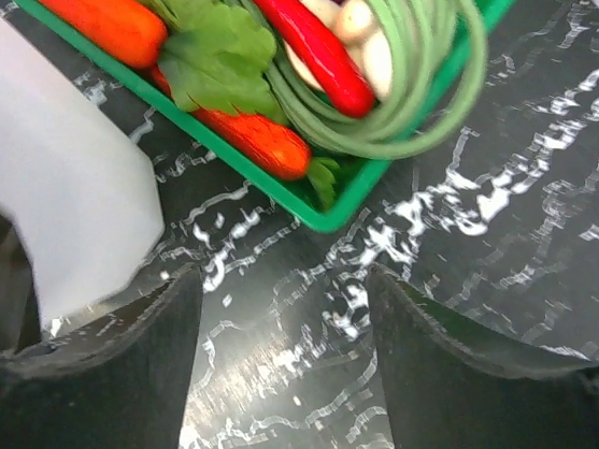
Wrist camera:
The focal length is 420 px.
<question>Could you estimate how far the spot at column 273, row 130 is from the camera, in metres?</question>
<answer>Estimated at 0.318 metres.</answer>
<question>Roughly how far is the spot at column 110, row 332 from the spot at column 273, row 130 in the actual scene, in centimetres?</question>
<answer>It comes to 25.0 centimetres.</answer>
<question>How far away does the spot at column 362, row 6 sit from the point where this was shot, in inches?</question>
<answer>The camera is 11.6 inches from the spot at column 362, row 6.</answer>
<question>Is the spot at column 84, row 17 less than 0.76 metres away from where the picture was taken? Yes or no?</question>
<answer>Yes</answer>
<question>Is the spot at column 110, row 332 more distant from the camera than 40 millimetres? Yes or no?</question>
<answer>Yes</answer>
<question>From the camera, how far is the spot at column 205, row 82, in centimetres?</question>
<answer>Estimated at 32.0 centimetres.</answer>
